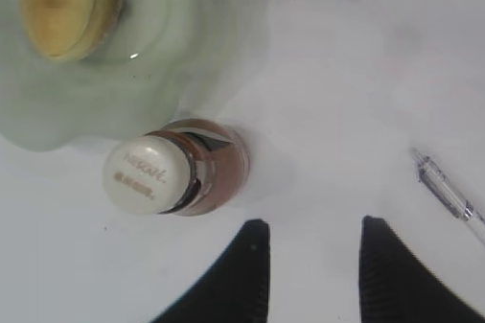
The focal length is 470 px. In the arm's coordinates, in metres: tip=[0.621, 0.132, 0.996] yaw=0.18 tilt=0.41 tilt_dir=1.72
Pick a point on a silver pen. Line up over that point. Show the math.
Silver pen: at (431, 175)
Going straight down, the gripper lands at: (304, 184)
Gap right in the image ≈ 0.093 m
Gap up in the image ≈ 0.007 m
Image right, in the arm's axes = (cos(yaw), sin(yaw)) = (cos(0.18), sin(0.18)) = (0.984, 0.179)
Image up, in the arm's axes = (-sin(yaw), cos(yaw)) = (-0.179, 0.984)
Move = gap right · image right + gap up · image up = 0.093 · (0.984, 0.179) + 0.007 · (-0.179, 0.984) = (0.090, 0.024) m
Goal = tip + move = (0.621, 0.132) + (0.090, 0.024) = (0.711, 0.156) m
Distance to move = √(0.090² + 0.024²) = 0.093 m
Lined up before the move (within 0.02 m)? 0.093 ≥ 0.02, so no
